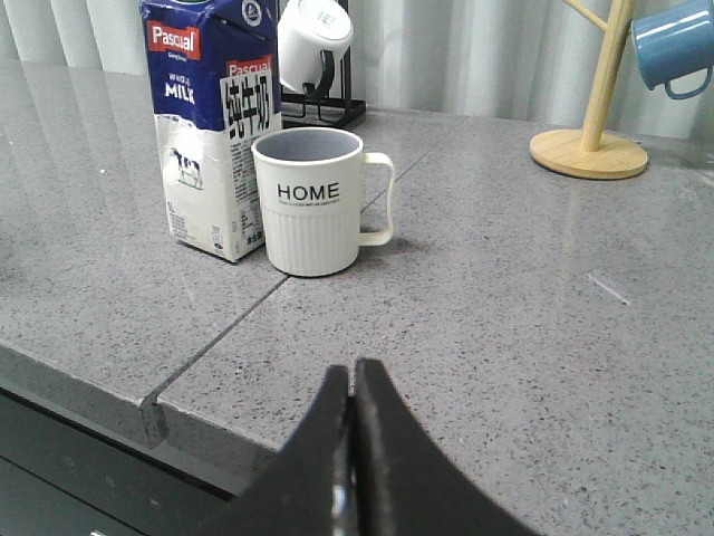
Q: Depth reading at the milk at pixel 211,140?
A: Approximately 39.1 cm.
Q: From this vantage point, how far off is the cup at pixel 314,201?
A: Maybe 39.0 cm.
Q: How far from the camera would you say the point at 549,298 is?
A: 39.8 cm.
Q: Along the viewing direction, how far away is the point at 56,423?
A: 40.8 cm from the camera.
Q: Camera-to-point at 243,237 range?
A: It's 44.2 cm away.
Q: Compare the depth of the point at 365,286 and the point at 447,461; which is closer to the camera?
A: The point at 447,461 sits closer.
